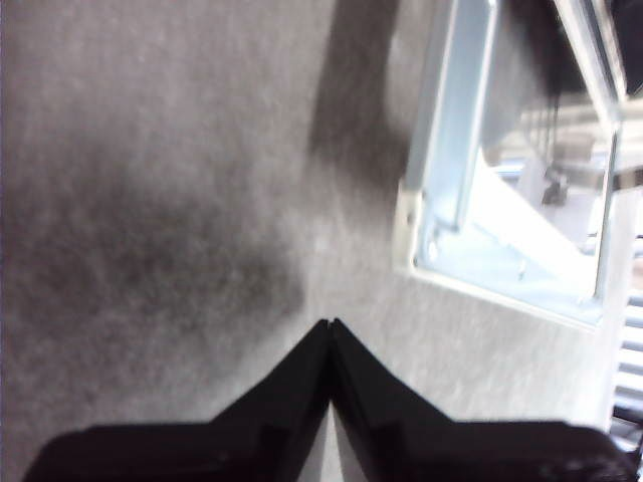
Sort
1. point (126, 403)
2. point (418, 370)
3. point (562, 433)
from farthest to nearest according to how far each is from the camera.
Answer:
point (418, 370) → point (126, 403) → point (562, 433)

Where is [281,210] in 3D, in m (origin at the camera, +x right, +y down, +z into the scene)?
(-0.014, -0.009, 0.137)

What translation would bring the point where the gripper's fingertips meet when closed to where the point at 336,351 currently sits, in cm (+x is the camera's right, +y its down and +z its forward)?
(0.2, -0.1, -2.4)

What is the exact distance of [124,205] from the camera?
0.100 m

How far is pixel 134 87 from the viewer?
0.099 m

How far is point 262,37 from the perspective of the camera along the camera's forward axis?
4.93 inches

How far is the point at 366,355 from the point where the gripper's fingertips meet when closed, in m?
0.029

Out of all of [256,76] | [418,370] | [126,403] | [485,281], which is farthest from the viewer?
[418,370]

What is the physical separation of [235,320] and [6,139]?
0.224ft

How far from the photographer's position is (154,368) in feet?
0.357

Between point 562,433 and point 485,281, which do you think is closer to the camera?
point 562,433

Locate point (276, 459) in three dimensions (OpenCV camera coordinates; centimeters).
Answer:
(-0.7, 3.1, 6.6)

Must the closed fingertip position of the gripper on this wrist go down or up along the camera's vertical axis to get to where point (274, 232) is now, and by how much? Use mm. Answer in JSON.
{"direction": "up", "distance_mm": 30}

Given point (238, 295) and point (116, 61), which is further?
point (238, 295)

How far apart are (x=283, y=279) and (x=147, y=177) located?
53 millimetres

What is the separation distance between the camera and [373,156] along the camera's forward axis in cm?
17.1

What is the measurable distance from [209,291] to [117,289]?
2.4 cm

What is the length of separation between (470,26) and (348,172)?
0.058 m

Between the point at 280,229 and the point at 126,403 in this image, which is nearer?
the point at 126,403

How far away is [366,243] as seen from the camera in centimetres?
17.2

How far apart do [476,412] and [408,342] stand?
11.1cm

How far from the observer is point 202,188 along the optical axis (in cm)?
11.5

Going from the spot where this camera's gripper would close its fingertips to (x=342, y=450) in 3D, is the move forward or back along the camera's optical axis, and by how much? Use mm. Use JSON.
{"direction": "back", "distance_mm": 27}

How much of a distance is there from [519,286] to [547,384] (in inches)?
11.72

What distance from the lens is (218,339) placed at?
0.403 ft

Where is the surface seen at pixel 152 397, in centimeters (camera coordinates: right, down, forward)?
(-4.2, 3.7, 10.9)

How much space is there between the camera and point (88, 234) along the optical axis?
0.310 feet
